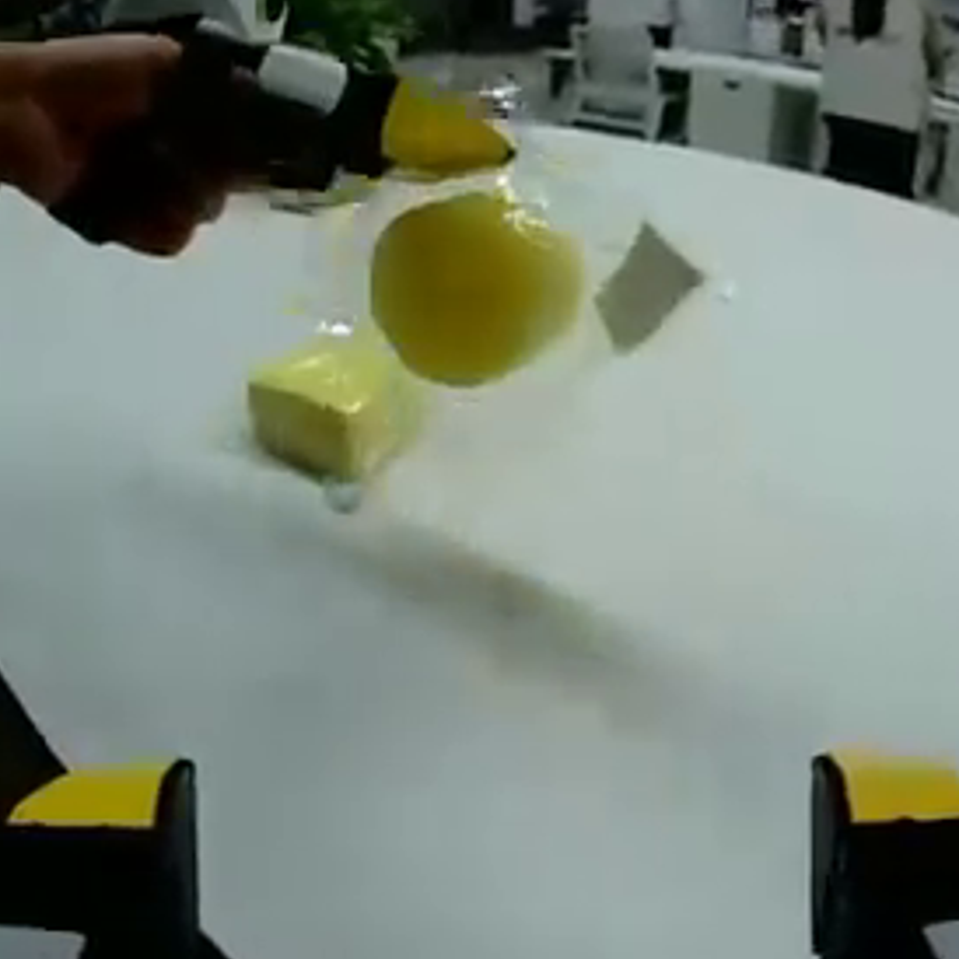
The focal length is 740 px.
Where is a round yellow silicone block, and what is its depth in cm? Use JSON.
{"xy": [474, 281], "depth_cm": 26.2}
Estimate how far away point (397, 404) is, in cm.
40.4
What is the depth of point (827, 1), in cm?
214.0
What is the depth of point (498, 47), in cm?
532.3
